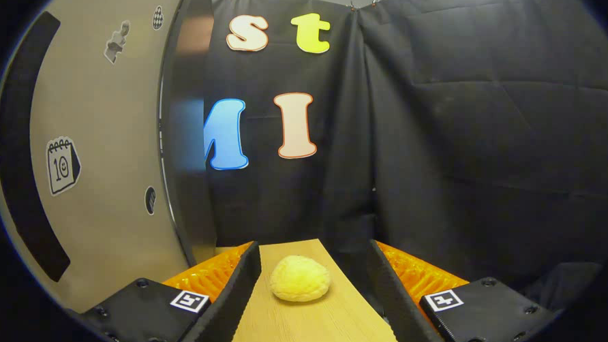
Q1. In the actual world, the spot at (240, 37) is how far from the spot at (272, 259) in millimetres? Reply in plain English.
A1. The spot at (272, 259) lies at a distance from the spot at (240, 37) of about 993 mm.

Q2. Guess how far the spot at (272, 259) is from the lens. Give it in millimetres. Reply in plain English.
A2. The estimated depth of the spot at (272, 259) from the camera is 701 mm.

Q3. Looking at this photo, what's the depth of the spot at (411, 73) in millimetres? Reply in plain English.
A3. The range from the camera to the spot at (411, 73) is 682 mm.

